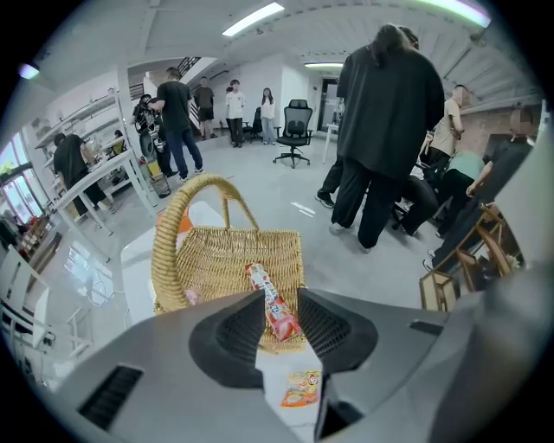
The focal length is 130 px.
The wicker basket at (227, 259) — depth?
Answer: About 8.0 inches.
Point (296, 273) — depth?
Answer: About 6.8 inches.
Point (340, 282) — depth?
Answer: About 31.8 inches.
